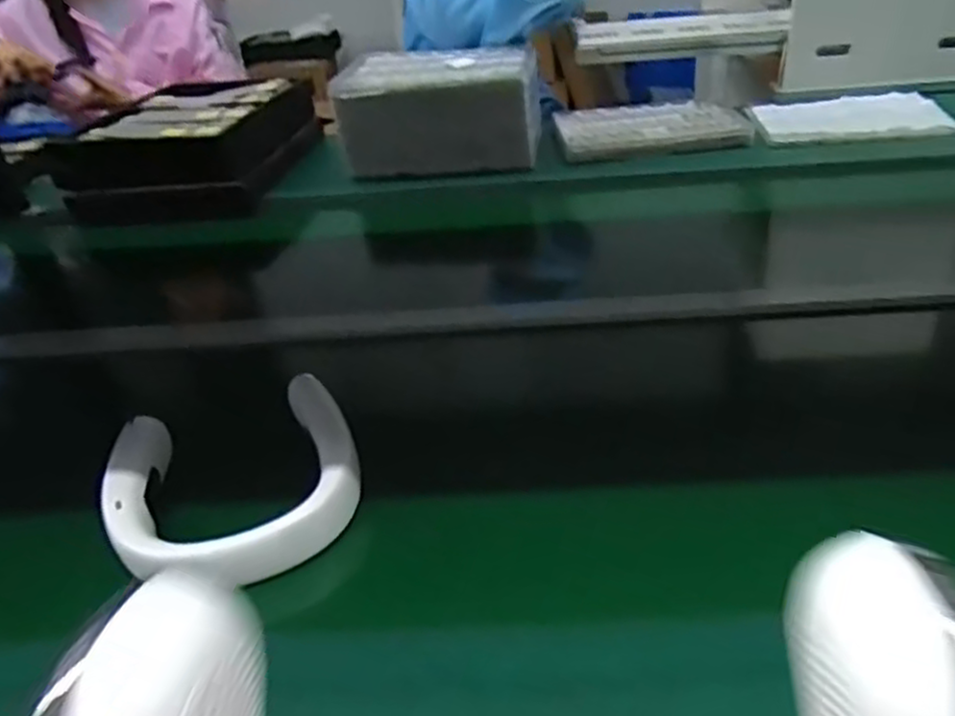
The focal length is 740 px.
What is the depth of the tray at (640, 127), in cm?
133.9
